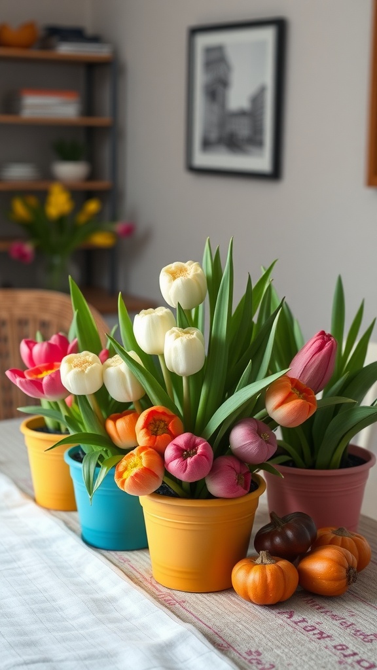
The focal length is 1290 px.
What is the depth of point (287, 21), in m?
3.661
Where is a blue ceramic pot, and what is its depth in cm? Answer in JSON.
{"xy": [107, 511], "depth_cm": 171.4}
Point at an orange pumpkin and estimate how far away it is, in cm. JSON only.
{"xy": [264, 579], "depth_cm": 156.0}
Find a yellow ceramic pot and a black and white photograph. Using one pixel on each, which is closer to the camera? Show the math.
Yellow ceramic pot: at (197, 538), depth ≈ 158.3 cm
Black and white photograph: at (235, 98), depth ≈ 393.2 cm
Depths: 158.3 < 393.2
Answer: yellow ceramic pot
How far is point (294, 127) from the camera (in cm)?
368.9
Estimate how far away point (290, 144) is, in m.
3.715
